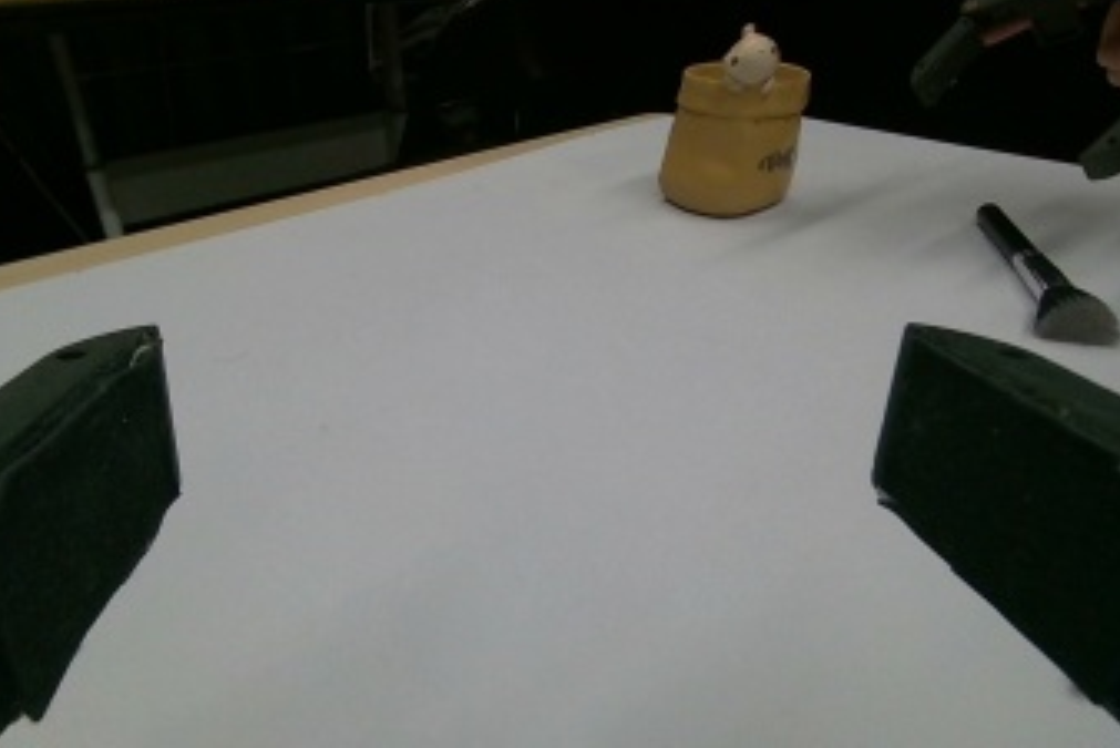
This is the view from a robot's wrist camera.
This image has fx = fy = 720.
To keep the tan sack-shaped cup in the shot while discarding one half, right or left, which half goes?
left
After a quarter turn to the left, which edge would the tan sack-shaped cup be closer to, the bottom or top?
top
